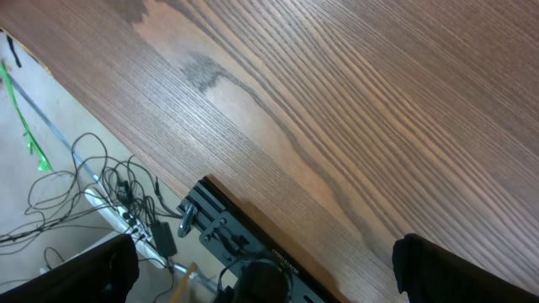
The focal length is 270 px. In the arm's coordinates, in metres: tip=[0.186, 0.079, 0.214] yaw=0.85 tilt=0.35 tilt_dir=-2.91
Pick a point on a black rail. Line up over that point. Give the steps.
Black rail: at (228, 232)
Going straight down, the gripper lands at: (328, 135)
Offset right in the picture ≈ -0.114 m
Offset up in the picture ≈ -0.129 m
Picture right, in the arm's axes = (cos(yaw), sin(yaw)) = (cos(0.85), sin(0.85)) = (0.660, 0.751)
Picture up, in the arm's axes = (-sin(yaw), cos(yaw)) = (-0.751, 0.660)
Move = offset right * picture right + offset up * picture up = -0.114 * (0.660, 0.751) + (-0.129) * (-0.751, 0.660) = (0.022, -0.171) m
Goal = tip + move = (0.186, 0.079) + (0.022, -0.171) = (0.208, -0.092) m
Distance to move = sqrt(0.022^2 + (-0.171)^2) = 0.172 m
Lined up already (within 0.02 m)? 0.172 >= 0.02, so no
